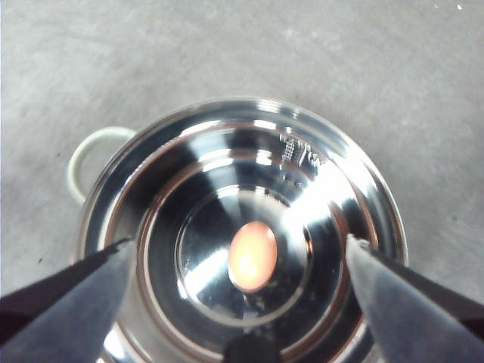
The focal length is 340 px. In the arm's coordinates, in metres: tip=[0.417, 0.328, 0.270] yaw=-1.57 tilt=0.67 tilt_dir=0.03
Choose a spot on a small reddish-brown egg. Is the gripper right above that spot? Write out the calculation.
Small reddish-brown egg: at (252, 255)
Where the gripper would land: (249, 269)
Error right in the image ≈ 0.003 m
Error up in the image ≈ 0.012 m
Image right, in the arm's axes = (cos(yaw), sin(yaw)) = (cos(-1.57), sin(-1.57)) = (0.001, -1.000)
Image up, in the arm's axes = (-sin(yaw), cos(yaw)) = (1.000, 0.001)
Move = error right × image right + error up × image up = 0.003 × (0.001, -1.000) + 0.012 × (1.000, 0.001) = (0.012, -0.003) m
Goal = tip + move = (0.417, 0.328) + (0.012, -0.003) = (0.429, 0.325) m
Length of the move = √(0.012² + (-0.003)²) = 0.012 m
Lined up (within 0.02 m)? 0.012 < 0.02, so yes
